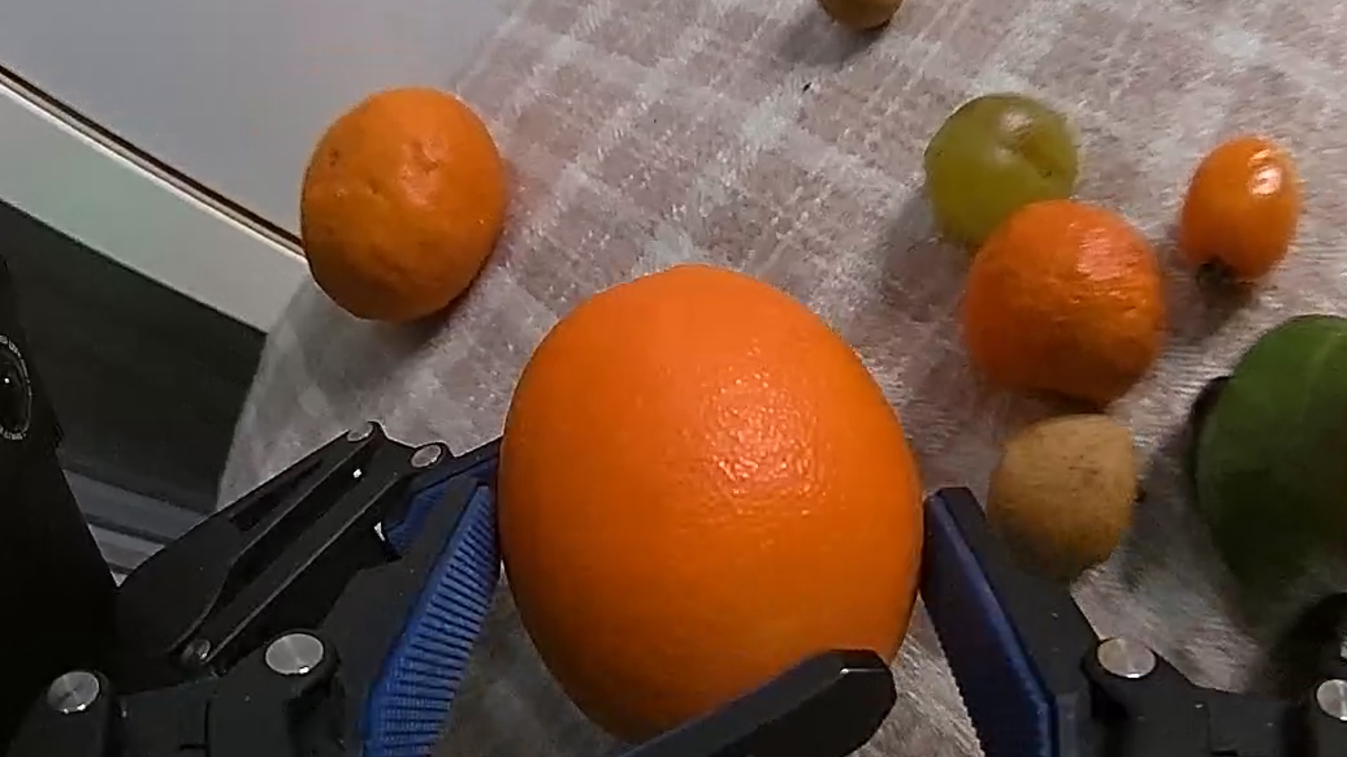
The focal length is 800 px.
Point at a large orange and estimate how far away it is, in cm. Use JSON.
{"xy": [706, 471], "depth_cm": 9.5}
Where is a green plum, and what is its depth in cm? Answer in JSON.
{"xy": [1003, 154], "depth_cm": 15.0}
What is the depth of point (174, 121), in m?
0.260
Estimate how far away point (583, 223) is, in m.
0.232
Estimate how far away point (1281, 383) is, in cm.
10.2
